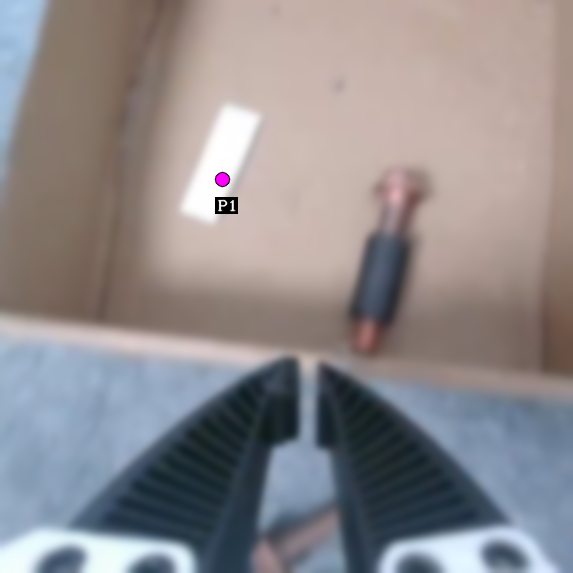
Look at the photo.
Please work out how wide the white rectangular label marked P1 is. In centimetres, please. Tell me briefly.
About 1.8 cm, judging by the image.
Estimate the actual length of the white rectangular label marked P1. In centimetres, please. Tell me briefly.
Approximately 5.3 cm.
